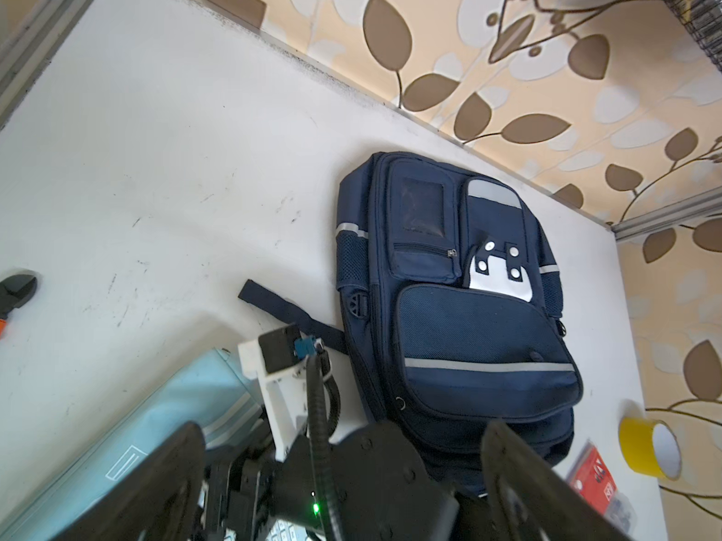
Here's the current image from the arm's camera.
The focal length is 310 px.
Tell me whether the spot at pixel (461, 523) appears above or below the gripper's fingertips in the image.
Below.
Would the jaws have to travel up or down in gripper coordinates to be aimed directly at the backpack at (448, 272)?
Down.
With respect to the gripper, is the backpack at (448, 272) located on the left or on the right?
Right.
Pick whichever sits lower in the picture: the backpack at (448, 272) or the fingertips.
The fingertips.
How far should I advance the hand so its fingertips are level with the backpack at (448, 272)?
12.8in.
